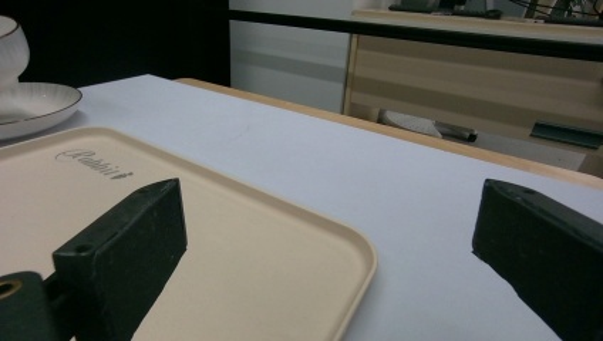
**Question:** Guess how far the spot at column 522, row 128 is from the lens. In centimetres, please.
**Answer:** About 117.9 centimetres.

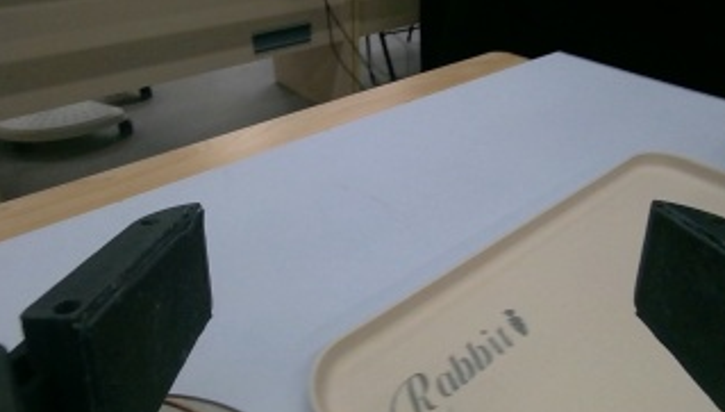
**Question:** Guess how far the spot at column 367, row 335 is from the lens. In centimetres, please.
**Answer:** About 27.1 centimetres.

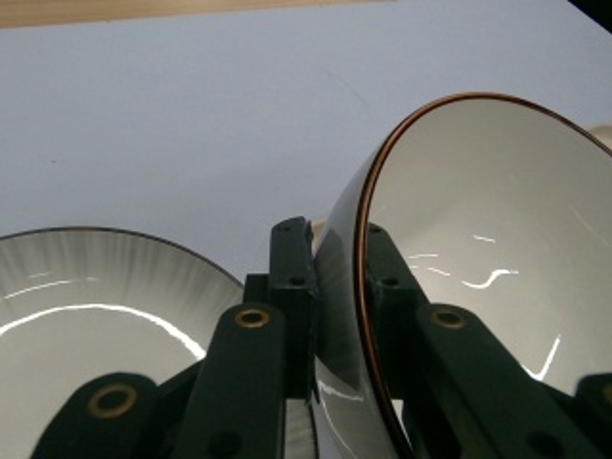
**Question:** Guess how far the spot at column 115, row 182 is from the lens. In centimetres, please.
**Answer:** About 23.1 centimetres.

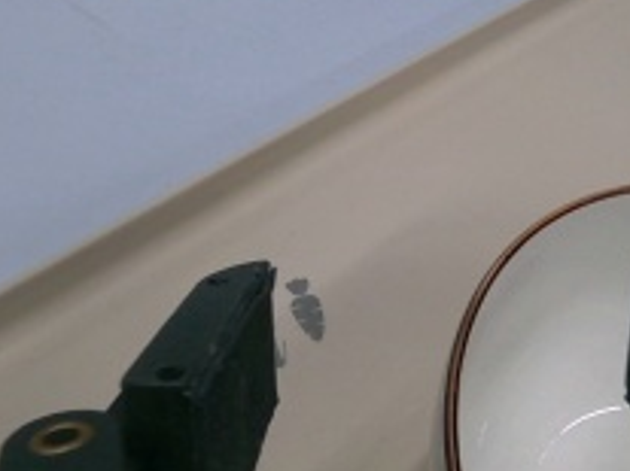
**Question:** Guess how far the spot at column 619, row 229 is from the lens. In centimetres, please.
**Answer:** About 13.3 centimetres.

